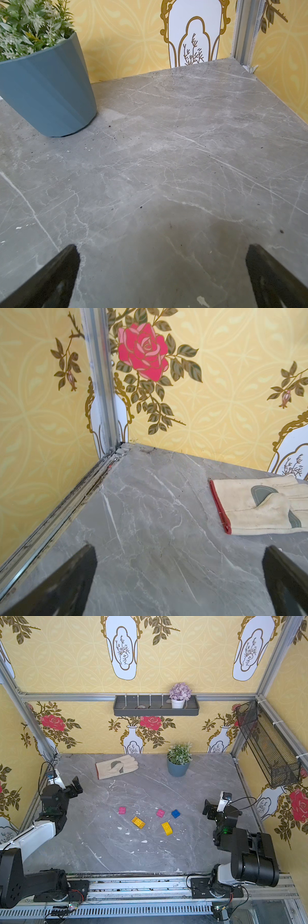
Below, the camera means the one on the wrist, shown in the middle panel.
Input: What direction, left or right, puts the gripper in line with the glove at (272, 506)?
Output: right
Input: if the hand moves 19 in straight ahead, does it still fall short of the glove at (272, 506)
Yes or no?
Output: No.
